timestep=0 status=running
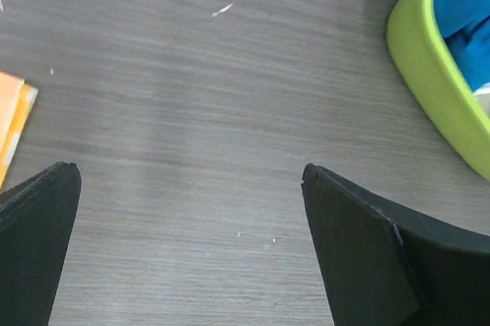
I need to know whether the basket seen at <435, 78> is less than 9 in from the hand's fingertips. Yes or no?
No

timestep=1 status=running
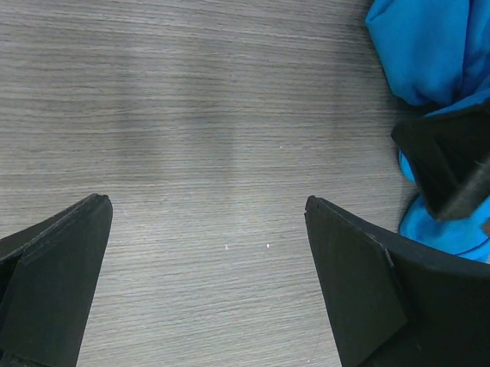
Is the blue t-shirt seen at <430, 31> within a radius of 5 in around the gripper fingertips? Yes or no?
No

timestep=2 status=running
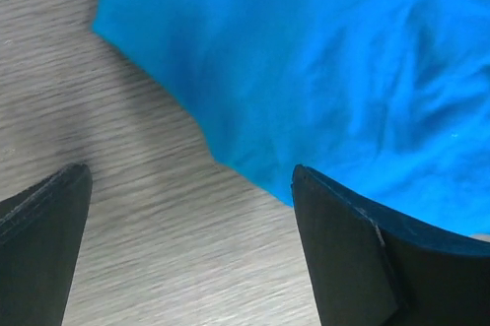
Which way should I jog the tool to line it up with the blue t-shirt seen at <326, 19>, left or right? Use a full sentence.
With the gripper as reference, the blue t-shirt seen at <326, 19> sits to the right.

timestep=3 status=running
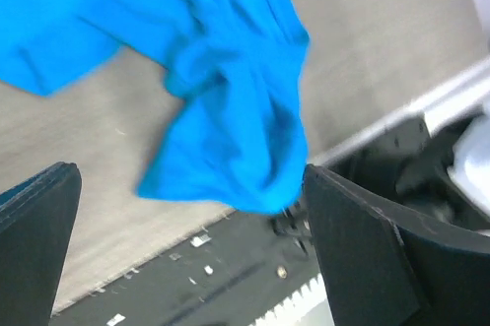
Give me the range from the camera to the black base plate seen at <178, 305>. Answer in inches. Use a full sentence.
The scene depth at the black base plate seen at <178, 305> is 13.2 in.

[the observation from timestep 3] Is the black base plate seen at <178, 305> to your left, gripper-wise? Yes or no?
Yes

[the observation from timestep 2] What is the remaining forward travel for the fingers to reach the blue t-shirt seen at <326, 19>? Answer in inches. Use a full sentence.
The approach depth from the fingertips to the blue t-shirt seen at <326, 19> is about 1.9 in.

